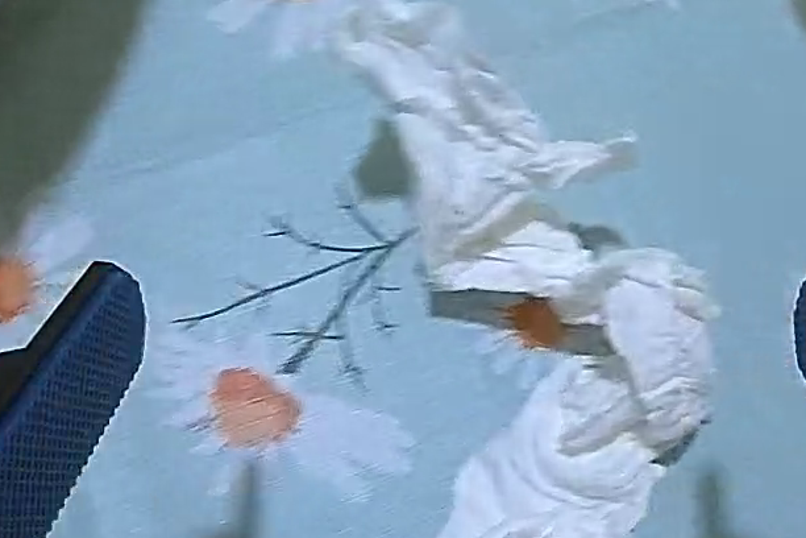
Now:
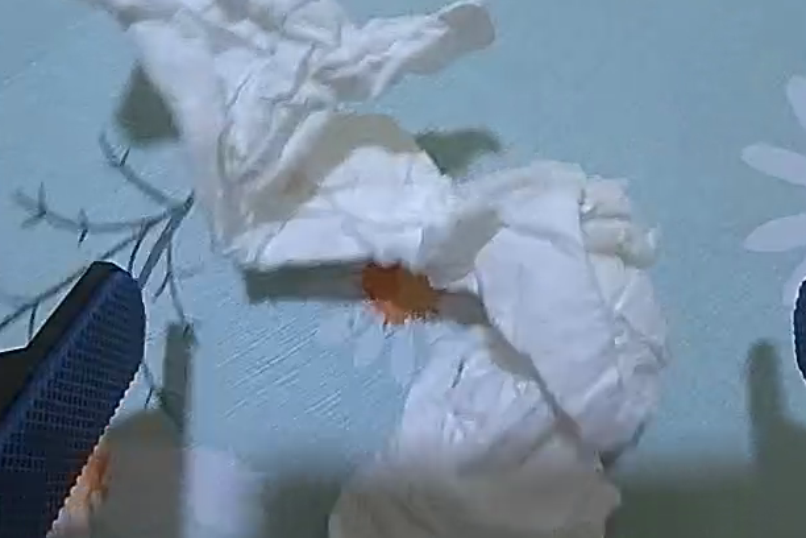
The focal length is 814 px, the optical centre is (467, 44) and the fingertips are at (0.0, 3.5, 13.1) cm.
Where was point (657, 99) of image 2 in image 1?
[737, 226]
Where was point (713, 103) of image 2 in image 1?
[775, 235]
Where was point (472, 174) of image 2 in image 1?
[602, 252]
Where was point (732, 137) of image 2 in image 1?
[785, 261]
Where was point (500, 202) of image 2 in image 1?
[623, 264]
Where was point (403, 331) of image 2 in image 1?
[533, 353]
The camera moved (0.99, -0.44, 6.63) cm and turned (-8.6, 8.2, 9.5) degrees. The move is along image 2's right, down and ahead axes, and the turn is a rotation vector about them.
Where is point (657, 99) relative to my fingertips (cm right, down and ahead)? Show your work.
Same point in image 1: (737, 226)
Lens distortion: too large to triangulate
Estimated depth ≈ 16.3 cm
Right of the camera = (x − centre x) × depth ÷ focal length = (657 − 467) × 16.3 ÷ 814 = 3.8 cm
Down from the camera = (y − centre y) × depth ÷ focal length = (99 − 44) × 16.3 ÷ 814 = 1.1 cm
From the fingertips = (right, down, depth) − fingertips = (3.8, 1.1, 16.3) − (0.0, 3.5, 13.1) = (3.8, -2.4, 3.2) cm
Between the fingers? no
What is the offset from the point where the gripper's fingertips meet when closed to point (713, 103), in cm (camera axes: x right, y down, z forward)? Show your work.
Same point in image 1: (775, 235)
Lens distortion: too large to triangulate
Estimated depth ≈ 16.4 cm
Right of the camera = (x − centre x) × depth ÷ focal length = (713 − 467) × 16.4 ÷ 814 = 5.0 cm
Down from the camera = (y − centre y) × depth ÷ focal length = (103 − 44) × 16.4 ÷ 814 = 1.2 cm
From the fingertips = (right, down, depth) − fingertips = (5.0, 1.2, 16.4) − (0.0, 3.5, 13.1) = (5.0, -2.3, 3.3) cm
Between the fingers? no
